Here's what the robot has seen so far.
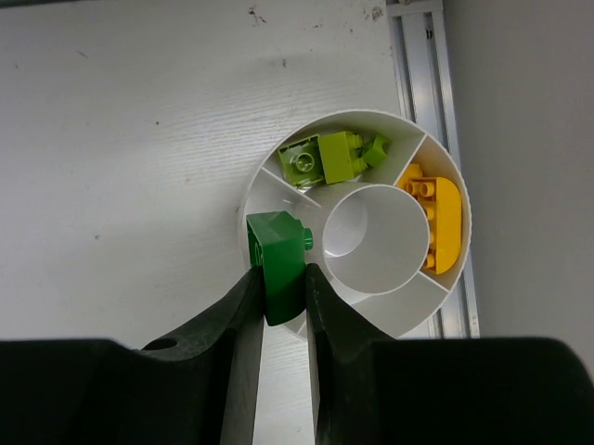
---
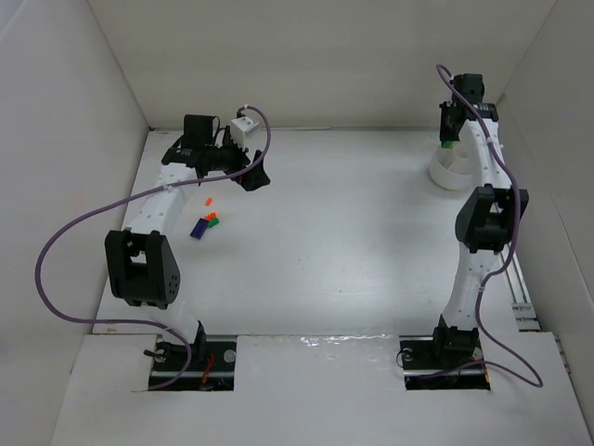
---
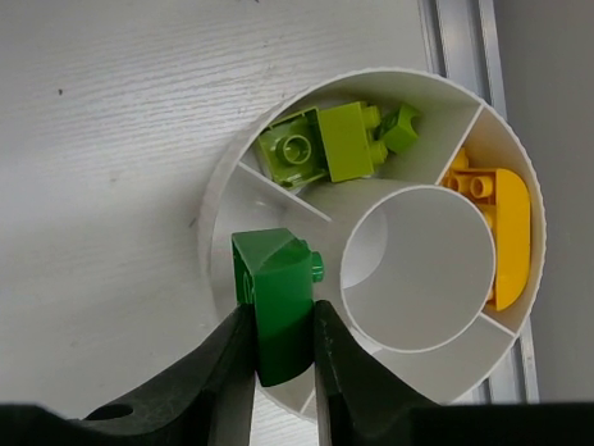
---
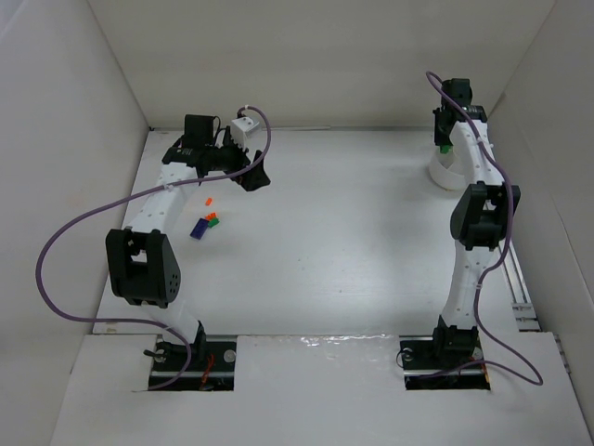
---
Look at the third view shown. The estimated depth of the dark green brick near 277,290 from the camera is 132 mm.
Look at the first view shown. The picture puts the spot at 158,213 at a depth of 292 mm.
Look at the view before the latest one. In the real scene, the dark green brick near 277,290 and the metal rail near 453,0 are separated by 263 mm, point to point.
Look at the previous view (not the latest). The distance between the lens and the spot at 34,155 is 253 mm.
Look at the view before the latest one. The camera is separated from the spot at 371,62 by 293 mm.
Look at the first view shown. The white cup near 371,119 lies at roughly 231 mm from the camera.
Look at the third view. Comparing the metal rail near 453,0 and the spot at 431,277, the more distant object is the metal rail near 453,0.
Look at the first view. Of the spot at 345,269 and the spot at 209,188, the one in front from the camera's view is the spot at 345,269.
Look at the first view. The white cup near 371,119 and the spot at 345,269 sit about 101 mm from each other.
